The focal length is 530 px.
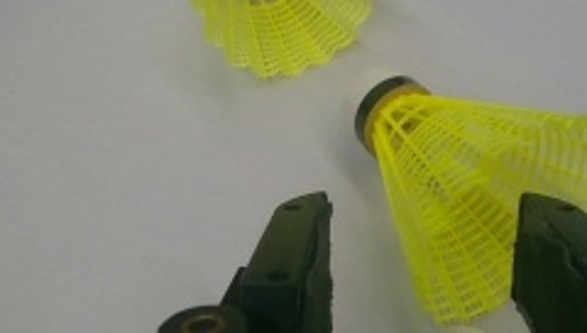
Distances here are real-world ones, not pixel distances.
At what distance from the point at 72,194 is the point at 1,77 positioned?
66 millimetres

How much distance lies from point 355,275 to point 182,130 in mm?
83

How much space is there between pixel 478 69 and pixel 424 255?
8.2 centimetres

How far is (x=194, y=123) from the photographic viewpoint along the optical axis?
20.0 cm

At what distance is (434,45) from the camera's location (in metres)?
0.202

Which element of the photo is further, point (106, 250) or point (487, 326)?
point (106, 250)

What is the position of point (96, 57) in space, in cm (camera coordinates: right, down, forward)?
(-7.5, -4.2, 22.4)

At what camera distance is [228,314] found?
7.2cm

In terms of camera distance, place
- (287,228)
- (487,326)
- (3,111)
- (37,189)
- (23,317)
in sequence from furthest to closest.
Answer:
(3,111), (37,189), (23,317), (487,326), (287,228)

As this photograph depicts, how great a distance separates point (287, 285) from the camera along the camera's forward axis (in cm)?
7.2

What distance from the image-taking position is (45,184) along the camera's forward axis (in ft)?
0.642

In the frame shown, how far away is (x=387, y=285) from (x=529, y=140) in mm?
63

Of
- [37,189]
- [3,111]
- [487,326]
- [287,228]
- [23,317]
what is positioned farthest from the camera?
[3,111]

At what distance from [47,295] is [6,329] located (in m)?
0.014

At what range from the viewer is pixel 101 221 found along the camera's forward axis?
184 millimetres

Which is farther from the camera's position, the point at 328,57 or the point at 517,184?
the point at 328,57

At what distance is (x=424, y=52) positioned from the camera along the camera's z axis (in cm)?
20.1

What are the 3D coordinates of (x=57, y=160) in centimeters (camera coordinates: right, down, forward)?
(-8.1, -0.2, 20.0)

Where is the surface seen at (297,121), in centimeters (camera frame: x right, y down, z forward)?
(0.2, -1.6, 19.3)

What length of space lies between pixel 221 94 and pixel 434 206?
0.093 meters

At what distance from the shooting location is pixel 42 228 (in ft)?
0.612

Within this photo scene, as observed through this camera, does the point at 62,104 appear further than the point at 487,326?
Yes

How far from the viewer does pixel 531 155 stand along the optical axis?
159mm
